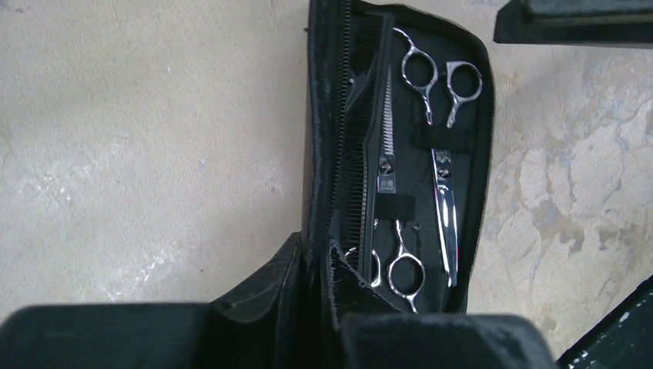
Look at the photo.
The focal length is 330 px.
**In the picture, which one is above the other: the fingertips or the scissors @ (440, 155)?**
The scissors @ (440, 155).

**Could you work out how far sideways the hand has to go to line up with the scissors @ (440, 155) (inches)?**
3.1 inches to the right.

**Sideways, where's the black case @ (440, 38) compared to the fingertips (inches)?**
3.3 inches to the right.

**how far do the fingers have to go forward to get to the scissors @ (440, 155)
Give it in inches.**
3.1 inches.

